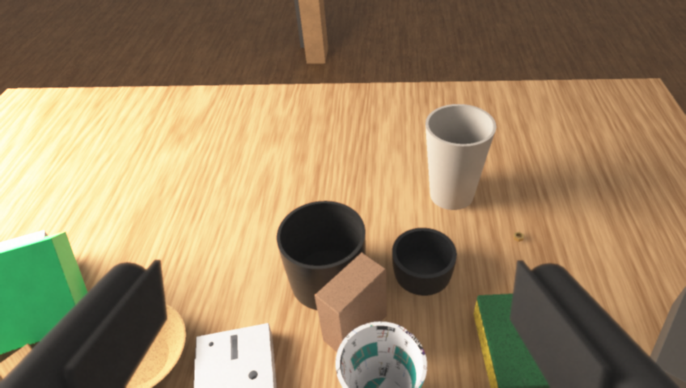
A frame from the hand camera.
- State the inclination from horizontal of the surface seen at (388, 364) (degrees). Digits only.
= 79
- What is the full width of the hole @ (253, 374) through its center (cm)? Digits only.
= 0.9
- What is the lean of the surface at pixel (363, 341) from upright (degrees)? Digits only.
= 11
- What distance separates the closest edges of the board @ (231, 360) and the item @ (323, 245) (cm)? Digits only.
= 4.1
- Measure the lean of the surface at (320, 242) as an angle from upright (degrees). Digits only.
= 3
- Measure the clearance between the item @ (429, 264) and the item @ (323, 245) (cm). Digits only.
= 2.7
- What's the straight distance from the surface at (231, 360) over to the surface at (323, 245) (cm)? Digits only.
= 15.5
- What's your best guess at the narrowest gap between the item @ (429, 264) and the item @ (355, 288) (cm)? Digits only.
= 3.4
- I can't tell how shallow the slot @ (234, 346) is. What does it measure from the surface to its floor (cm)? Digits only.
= 0.8
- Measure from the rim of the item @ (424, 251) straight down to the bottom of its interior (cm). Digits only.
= 3.1
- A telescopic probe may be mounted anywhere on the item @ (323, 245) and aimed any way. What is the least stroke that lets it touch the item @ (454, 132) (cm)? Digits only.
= 11.3
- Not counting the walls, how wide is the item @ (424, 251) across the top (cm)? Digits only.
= 5.7
